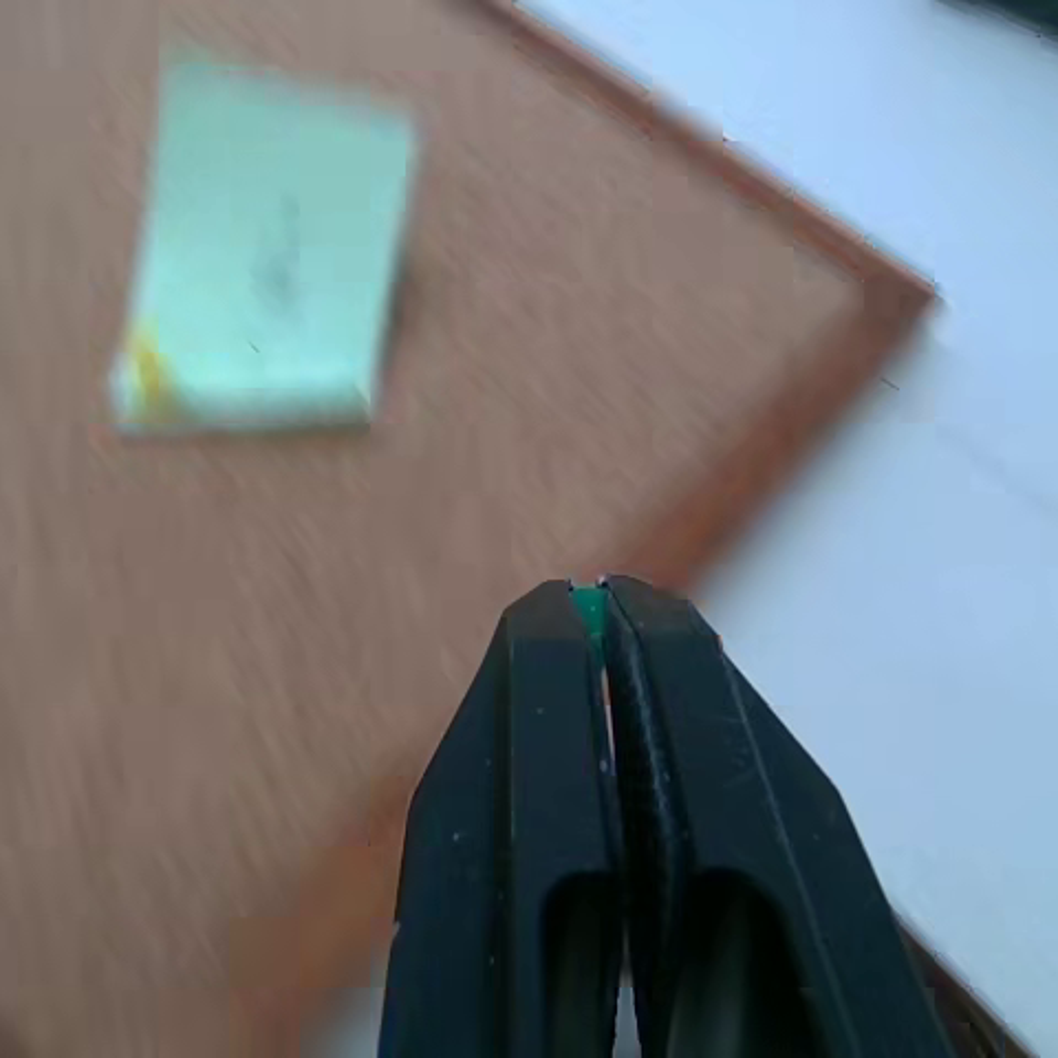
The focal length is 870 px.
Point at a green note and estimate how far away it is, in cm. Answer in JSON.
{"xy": [278, 177], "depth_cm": 17.0}
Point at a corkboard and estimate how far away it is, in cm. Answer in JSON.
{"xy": [117, 671], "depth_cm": 14.3}
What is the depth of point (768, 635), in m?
0.190
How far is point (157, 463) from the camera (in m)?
0.166
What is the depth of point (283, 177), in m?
0.171
